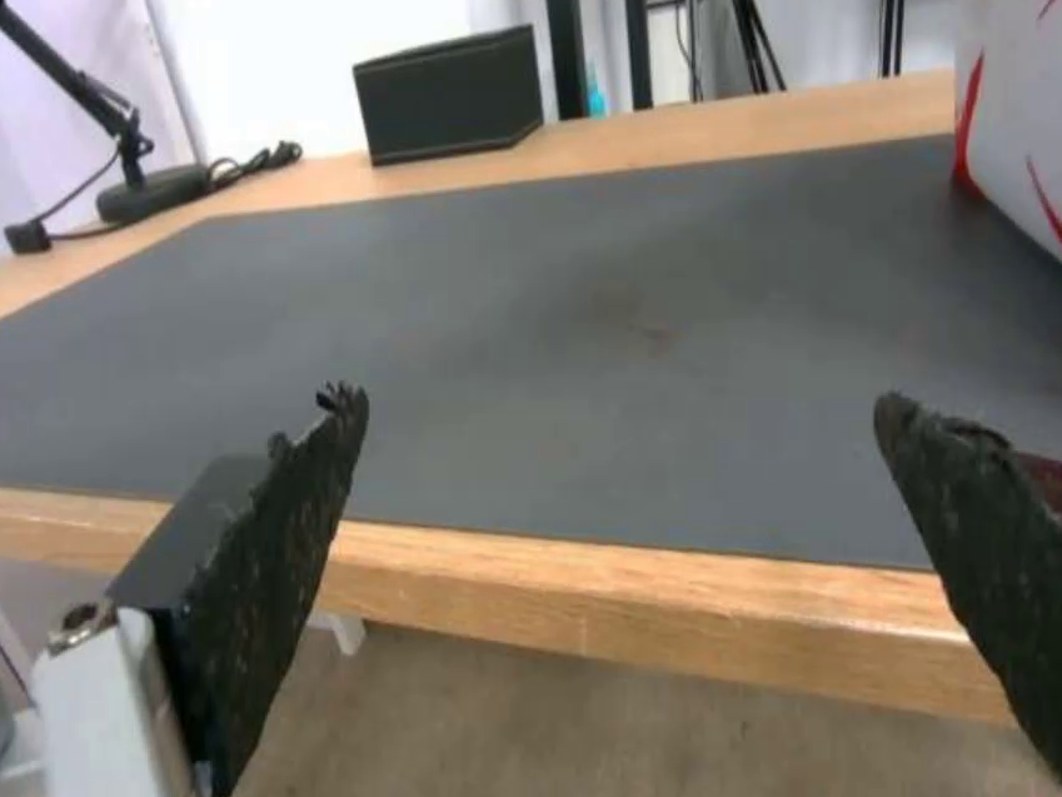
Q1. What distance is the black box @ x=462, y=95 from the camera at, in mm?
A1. 733 mm

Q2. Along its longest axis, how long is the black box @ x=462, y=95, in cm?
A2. 22.4 cm

